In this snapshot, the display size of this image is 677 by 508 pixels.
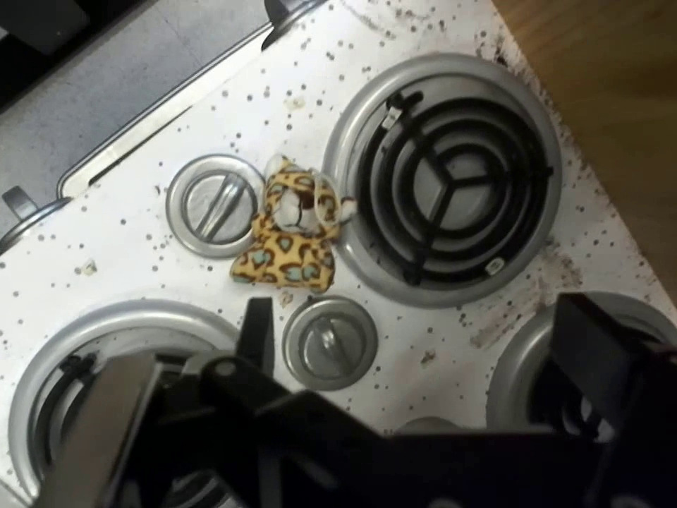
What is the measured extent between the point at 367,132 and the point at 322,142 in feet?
0.079

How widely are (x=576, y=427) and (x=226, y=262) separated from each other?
0.724 feet

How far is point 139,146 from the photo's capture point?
0.259 m

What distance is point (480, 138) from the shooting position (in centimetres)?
27.2

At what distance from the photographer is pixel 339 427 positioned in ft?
0.312

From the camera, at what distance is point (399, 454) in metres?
0.089

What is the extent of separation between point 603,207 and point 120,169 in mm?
268

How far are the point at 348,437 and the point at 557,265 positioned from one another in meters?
0.250

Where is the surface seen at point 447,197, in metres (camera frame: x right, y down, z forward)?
(0.057, -0.029, 0.273)

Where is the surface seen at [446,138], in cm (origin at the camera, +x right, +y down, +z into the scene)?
(5.6, -6.0, 27.1)

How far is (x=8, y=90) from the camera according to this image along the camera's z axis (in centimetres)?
73.2

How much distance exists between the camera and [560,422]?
0.302 metres

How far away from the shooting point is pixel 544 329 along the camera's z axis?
0.986ft

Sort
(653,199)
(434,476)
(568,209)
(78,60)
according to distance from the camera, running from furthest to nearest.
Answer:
(78,60), (568,209), (653,199), (434,476)

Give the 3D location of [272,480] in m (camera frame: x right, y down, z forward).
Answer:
(-0.014, 0.047, 0.108)

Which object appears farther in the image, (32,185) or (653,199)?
(32,185)

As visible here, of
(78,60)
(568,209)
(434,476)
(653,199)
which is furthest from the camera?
(78,60)

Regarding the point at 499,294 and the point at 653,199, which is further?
the point at 499,294

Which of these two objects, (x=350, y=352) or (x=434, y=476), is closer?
(x=434, y=476)

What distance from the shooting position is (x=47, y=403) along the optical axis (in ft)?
0.832

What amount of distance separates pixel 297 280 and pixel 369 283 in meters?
0.049

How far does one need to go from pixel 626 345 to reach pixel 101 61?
0.835m

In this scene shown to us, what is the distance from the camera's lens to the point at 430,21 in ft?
0.896
